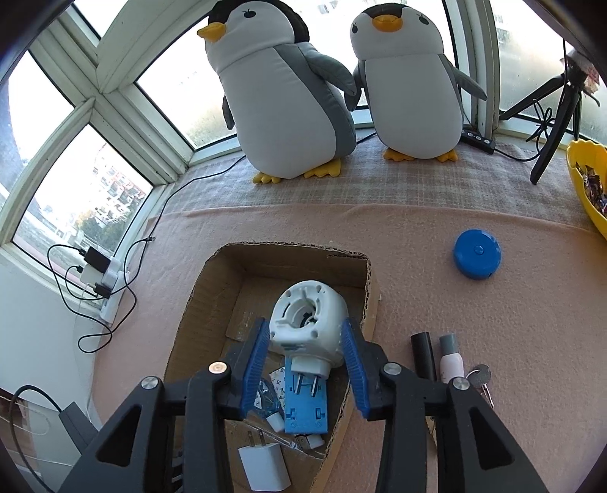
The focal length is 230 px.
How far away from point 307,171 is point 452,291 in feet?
0.82

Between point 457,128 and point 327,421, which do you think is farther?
point 457,128

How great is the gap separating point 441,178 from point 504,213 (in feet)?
0.30

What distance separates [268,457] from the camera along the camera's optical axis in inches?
5.70

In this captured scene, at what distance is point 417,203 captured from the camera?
0.787 ft

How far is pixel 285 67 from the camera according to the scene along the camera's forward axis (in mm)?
199

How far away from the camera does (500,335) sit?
0.471ft

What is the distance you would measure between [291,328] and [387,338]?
0.281ft

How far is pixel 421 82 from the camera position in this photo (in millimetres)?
170

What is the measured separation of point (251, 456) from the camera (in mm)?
148

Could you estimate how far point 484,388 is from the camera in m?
0.13

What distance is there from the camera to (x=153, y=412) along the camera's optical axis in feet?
0.16

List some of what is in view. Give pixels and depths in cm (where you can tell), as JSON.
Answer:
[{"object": "white charger", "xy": [264, 468]}, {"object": "pink-white tube", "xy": [450, 358], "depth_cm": 14.5}, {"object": "blue plastic block", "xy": [305, 404], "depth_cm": 16.8}, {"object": "cardboard box", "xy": [197, 295], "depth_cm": 22.1}, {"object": "blue round case", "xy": [477, 259], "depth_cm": 17.1}, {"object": "yellow bowl", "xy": [588, 182]}]

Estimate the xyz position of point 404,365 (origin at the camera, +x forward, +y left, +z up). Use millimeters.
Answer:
(170, -84, -86)

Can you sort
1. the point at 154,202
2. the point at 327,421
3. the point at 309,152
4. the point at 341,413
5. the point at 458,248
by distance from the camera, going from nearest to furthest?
the point at 341,413 → the point at 327,421 → the point at 458,248 → the point at 309,152 → the point at 154,202

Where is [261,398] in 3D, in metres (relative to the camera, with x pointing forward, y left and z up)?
(0.184, 0.038, -0.121)

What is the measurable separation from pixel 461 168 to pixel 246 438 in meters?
0.40

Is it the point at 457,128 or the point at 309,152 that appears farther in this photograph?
the point at 309,152
